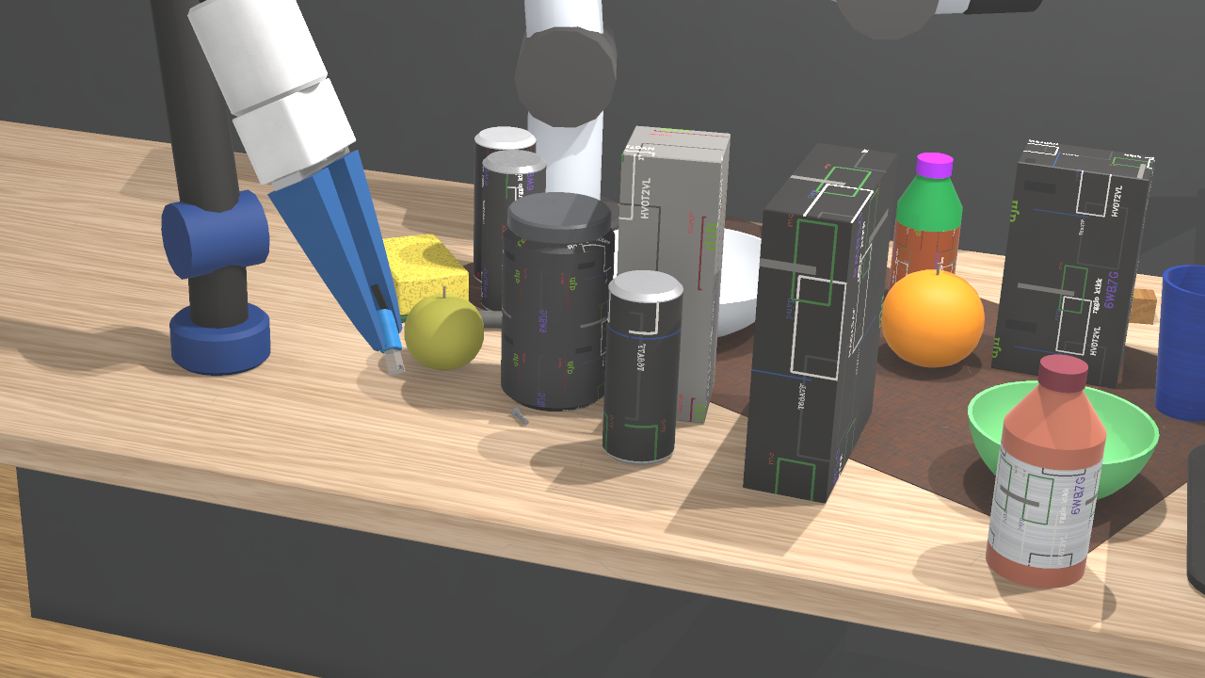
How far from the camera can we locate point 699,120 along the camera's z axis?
2.122 m

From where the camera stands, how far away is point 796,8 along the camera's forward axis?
6.696 ft

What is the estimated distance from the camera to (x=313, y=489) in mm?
1319

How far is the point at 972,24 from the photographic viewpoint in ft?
6.539

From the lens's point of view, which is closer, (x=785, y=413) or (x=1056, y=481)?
(x=1056, y=481)

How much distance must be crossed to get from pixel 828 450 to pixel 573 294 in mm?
229

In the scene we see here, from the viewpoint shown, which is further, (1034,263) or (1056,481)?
(1034,263)

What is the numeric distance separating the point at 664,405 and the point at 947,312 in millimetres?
279

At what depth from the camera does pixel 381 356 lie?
59.92 inches

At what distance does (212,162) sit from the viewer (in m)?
1.435

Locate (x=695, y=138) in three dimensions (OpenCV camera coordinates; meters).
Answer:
(0.068, -0.148, 1.392)

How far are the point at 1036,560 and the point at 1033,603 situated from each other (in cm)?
2.8

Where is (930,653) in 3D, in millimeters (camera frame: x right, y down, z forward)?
(400, 383, 2299)

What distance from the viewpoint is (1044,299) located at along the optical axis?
1.504 meters

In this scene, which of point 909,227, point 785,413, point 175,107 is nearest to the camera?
point 785,413

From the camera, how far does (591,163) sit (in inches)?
67.19

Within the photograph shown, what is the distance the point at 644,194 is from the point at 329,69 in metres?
0.961
